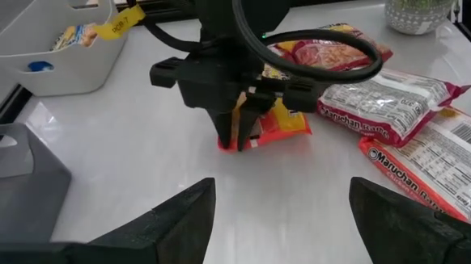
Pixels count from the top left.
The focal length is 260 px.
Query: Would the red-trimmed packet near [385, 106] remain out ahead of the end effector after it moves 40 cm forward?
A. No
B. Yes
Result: A.
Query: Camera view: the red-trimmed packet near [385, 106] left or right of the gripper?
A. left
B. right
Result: B.
